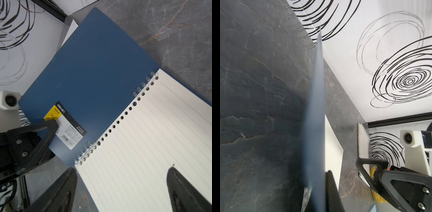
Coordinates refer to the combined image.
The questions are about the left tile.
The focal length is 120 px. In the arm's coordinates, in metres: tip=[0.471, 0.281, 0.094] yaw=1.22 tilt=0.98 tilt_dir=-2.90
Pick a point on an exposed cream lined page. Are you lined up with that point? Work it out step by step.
Exposed cream lined page: at (185, 137)
Spot straight below the gripper: (161, 162)
Gap right in the picture ≈ 0.032 m
Gap up in the picture ≈ 0.029 m
Picture right, in the arm's axes = (cos(yaw), sin(yaw)) = (cos(1.22), sin(1.22)) = (0.344, 0.939)
Picture up, in the arm's axes = (-sin(yaw), cos(yaw)) = (-0.939, 0.344)
Move = gap right × picture right + gap up × picture up = 0.032 × (0.344, 0.939) + 0.029 × (-0.939, 0.344) = (-0.016, 0.040) m
Goal = tip + move = (0.471, 0.281) + (-0.016, 0.040) = (0.455, 0.321) m
Length of the move = √((-0.016)² + 0.040²) = 0.043 m
Lined up (within 0.02 m)? 0.043 ≥ 0.02, so no
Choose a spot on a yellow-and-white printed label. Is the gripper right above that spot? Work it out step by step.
Yellow-and-white printed label: at (66, 124)
Spot straight below the gripper: (161, 162)
Gap right in the picture ≈ -0.129 m
Gap up in the picture ≈ 0.049 m
Picture right, in the arm's axes = (cos(yaw), sin(yaw)) = (cos(1.22), sin(1.22)) = (0.344, 0.939)
Picture up, in the arm's axes = (-sin(yaw), cos(yaw)) = (-0.939, 0.344)
Move = gap right × picture right + gap up × picture up = -0.129 × (0.344, 0.939) + 0.049 × (-0.939, 0.344) = (-0.090, -0.104) m
Goal = tip + move = (0.471, 0.281) + (-0.090, -0.104) = (0.381, 0.177) m
Length of the move = √((-0.090)² + (-0.104)²) = 0.138 m
Lined up (within 0.02 m)? 0.138 ≥ 0.02, so no
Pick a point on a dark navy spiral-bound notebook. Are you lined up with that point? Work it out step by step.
Dark navy spiral-bound notebook: at (98, 73)
Spot straight below the gripper: (161, 162)
Gap right in the picture ≈ -0.067 m
Gap up in the picture ≈ 0.120 m
Picture right, in the arm's axes = (cos(yaw), sin(yaw)) = (cos(1.22), sin(1.22)) = (0.344, 0.939)
Picture up, in the arm's axes = (-sin(yaw), cos(yaw)) = (-0.939, 0.344)
Move = gap right × picture right + gap up × picture up = -0.067 × (0.344, 0.939) + 0.120 × (-0.939, 0.344) = (-0.136, -0.022) m
Goal = tip + move = (0.471, 0.281) + (-0.136, -0.022) = (0.335, 0.259) m
Length of the move = √((-0.136)² + (-0.022)²) = 0.138 m
Lined up (within 0.02 m)? 0.138 ≥ 0.02, so no
